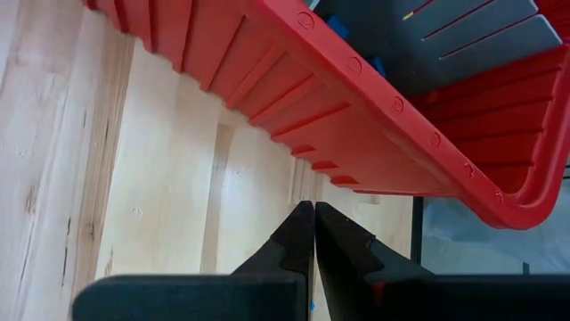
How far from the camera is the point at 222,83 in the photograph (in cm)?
27.7

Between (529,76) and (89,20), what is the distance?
1.366 ft

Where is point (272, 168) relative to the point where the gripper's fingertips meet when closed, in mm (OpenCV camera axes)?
(-28, -12, 231)

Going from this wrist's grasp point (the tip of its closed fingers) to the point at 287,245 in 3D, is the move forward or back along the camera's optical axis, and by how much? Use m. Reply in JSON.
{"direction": "back", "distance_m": 0.040}

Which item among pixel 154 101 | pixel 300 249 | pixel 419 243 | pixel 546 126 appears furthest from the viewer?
pixel 419 243

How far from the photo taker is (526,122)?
9.67 inches

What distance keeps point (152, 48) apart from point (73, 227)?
0.185 metres

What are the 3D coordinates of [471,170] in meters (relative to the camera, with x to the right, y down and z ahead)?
(0.115, 0.005, 0.179)

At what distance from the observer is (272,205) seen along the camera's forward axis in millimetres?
337

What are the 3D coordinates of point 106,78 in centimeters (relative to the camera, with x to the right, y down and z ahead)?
(-17.6, -8.3, 27.8)

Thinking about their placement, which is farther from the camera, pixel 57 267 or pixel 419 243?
pixel 419 243

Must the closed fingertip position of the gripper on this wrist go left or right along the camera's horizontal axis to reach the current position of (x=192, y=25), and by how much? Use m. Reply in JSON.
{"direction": "left", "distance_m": 0.078}

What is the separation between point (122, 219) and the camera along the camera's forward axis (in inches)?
10.83

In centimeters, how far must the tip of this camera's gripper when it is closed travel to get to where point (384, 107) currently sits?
7.9

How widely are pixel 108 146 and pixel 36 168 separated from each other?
2.27 inches

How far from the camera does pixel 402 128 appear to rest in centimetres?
15.9

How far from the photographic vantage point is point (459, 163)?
0.175m

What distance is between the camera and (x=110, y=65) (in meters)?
0.280

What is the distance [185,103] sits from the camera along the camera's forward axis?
0.307m

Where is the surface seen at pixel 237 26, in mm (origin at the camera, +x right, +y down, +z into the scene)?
(-31, -83, 175)

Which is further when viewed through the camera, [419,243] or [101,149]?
[419,243]

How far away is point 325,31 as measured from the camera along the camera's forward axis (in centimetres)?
14.2

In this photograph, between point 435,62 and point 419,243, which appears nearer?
point 435,62

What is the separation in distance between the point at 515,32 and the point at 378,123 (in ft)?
0.638

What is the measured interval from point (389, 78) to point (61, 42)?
0.359 m

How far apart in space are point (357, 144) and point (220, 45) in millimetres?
128

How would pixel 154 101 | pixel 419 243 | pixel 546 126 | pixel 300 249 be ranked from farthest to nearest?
pixel 419 243 → pixel 154 101 → pixel 546 126 → pixel 300 249
